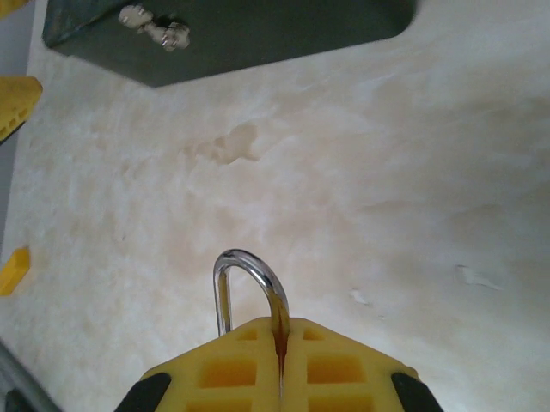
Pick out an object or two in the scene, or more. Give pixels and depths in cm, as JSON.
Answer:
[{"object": "small metal latch", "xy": [155, 30], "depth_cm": 18.3}]

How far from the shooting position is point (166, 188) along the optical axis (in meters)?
0.278

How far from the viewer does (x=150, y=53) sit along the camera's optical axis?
22.4 centimetres

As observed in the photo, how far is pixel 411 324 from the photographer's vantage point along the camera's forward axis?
0.152 meters

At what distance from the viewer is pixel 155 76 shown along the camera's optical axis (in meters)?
0.270

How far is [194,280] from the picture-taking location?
246 millimetres

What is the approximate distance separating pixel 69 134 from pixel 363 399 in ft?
1.537

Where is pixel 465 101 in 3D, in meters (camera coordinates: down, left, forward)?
(-0.047, -0.083, 0.147)

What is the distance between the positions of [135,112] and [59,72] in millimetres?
233

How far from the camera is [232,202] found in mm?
229

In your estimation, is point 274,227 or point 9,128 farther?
point 9,128

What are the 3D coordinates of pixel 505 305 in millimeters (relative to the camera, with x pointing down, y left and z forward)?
(38, -91, 131)

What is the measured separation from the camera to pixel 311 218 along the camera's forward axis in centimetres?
19.0

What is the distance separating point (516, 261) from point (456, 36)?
10.2cm

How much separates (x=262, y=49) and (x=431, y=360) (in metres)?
0.186

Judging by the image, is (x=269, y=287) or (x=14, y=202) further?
(x=14, y=202)

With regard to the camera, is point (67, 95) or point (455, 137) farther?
point (67, 95)

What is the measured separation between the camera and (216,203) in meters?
0.240
